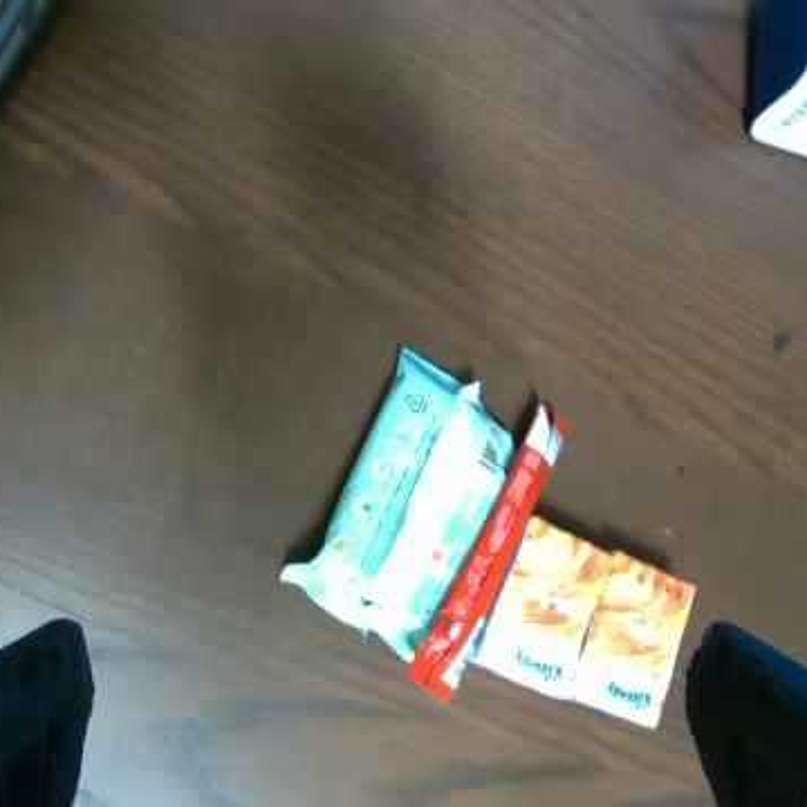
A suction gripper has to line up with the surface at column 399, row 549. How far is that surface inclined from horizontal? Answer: around 4 degrees
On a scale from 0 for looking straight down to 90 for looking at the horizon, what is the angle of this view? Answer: around 21 degrees
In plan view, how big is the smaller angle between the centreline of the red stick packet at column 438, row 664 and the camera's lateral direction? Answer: around 59 degrees
